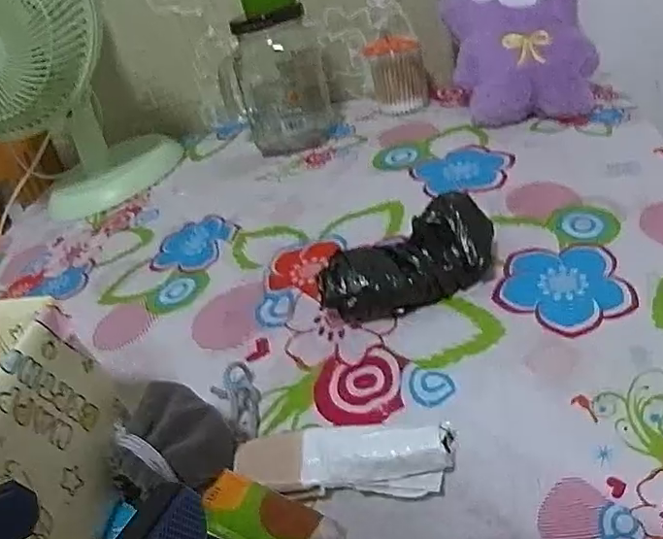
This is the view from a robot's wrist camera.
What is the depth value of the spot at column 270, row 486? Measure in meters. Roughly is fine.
0.24 meters
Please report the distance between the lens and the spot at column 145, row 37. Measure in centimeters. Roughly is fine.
66 centimeters
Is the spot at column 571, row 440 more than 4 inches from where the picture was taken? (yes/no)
yes
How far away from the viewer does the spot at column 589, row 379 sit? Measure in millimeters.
251 millimeters
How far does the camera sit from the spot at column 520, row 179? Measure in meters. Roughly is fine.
0.43 meters
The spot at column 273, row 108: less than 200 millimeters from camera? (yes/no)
no
